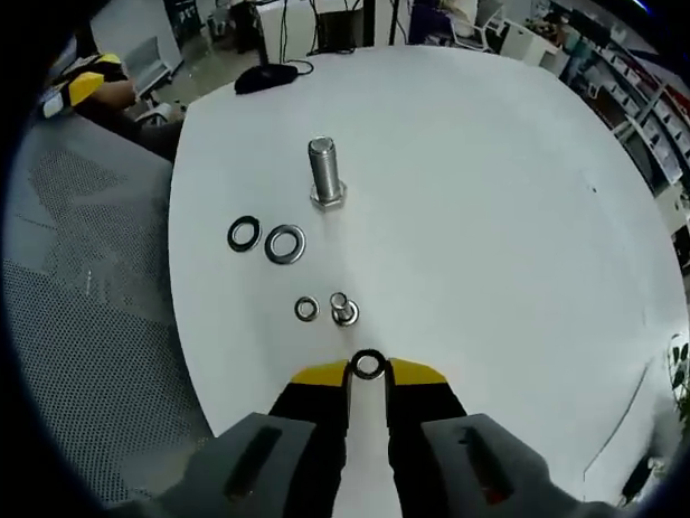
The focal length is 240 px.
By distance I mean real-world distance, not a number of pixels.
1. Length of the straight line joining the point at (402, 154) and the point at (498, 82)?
38.9 centimeters
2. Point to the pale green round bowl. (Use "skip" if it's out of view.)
skip
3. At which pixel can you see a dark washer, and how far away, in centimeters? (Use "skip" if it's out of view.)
(244, 233), 20.9 centimeters
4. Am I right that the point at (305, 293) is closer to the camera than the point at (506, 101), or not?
yes
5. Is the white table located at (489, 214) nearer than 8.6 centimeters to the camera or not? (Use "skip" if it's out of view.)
no
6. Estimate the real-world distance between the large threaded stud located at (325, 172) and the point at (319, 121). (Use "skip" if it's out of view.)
14.1 centimeters
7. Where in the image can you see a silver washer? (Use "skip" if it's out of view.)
(284, 242)
